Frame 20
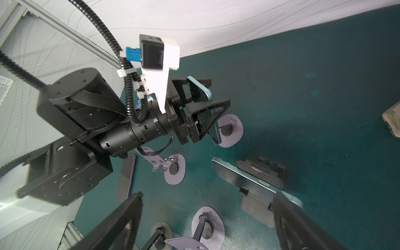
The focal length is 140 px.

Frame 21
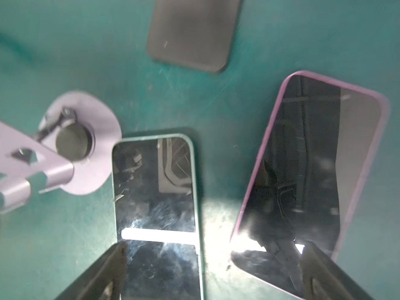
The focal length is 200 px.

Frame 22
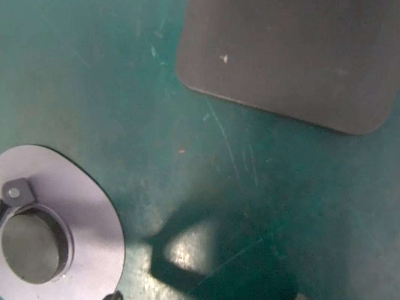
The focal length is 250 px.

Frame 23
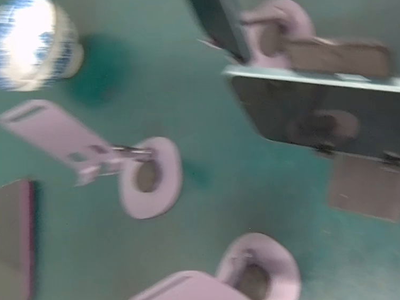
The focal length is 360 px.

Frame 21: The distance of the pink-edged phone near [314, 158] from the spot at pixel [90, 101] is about 8 inches.
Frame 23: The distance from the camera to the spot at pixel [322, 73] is 8 inches.
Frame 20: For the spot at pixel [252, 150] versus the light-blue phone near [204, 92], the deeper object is the spot at pixel [252, 150].
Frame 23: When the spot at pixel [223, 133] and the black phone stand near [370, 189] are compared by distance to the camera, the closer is the black phone stand near [370, 189].
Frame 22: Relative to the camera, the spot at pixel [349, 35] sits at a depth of 3 inches.
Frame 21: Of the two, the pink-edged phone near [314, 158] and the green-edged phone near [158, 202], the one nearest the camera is the pink-edged phone.
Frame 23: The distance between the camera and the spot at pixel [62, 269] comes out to 20 inches.
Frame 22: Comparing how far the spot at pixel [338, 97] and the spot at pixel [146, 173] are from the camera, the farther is the spot at pixel [146, 173].
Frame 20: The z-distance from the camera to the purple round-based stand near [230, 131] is 15 inches.
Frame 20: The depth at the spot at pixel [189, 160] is 16 inches.
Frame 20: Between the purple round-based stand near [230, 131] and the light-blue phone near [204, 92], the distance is 7 inches.
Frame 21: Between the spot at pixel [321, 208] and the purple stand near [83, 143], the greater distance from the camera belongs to the purple stand near [83, 143].
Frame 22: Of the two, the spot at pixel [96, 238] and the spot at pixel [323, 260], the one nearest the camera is the spot at pixel [323, 260].
